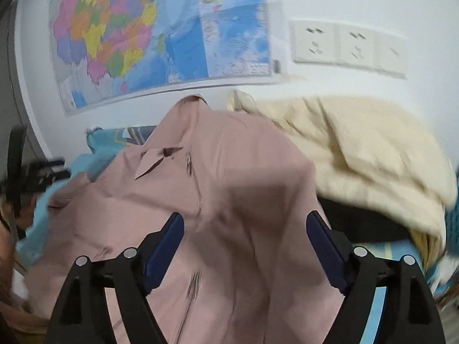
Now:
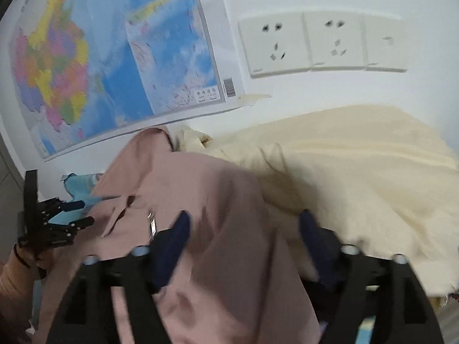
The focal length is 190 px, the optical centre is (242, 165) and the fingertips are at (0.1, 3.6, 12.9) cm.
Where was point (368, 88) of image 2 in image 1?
[376, 86]
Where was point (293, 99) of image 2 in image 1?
[321, 83]
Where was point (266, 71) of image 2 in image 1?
[304, 59]
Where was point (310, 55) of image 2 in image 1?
[337, 54]
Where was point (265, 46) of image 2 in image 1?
[307, 42]
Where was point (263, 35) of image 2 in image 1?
[306, 34]
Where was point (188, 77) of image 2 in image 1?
[246, 52]
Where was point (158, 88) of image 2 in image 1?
[218, 57]
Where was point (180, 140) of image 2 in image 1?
[229, 100]
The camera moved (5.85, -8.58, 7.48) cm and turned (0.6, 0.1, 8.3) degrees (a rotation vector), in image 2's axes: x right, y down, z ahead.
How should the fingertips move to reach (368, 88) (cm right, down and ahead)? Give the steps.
Same point in image 1: (376, 86)
Lens distortion: too large to triangulate
Estimated depth ~ 23.0 cm
Right of the camera ~ 19.5 cm
Down from the camera ~ -11.9 cm
Offset = (right, down, depth) - fingertips = (19.5, -11.9, 23.0) - (0.1, 3.6, 12.9) = (19.4, -15.5, 10.1) cm
Between the fingers? no
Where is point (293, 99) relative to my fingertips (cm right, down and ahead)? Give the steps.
Same point in image 1: (321, 83)
Lens distortion: too large to triangulate
Estimated depth ~ 26.3 cm
Right of the camera ~ 7.5 cm
Down from the camera ~ -9.8 cm
Offset = (right, down, depth) - fingertips = (7.5, -9.8, 26.3) - (0.1, 3.6, 12.9) = (7.4, -13.4, 13.4) cm
Between the fingers? no
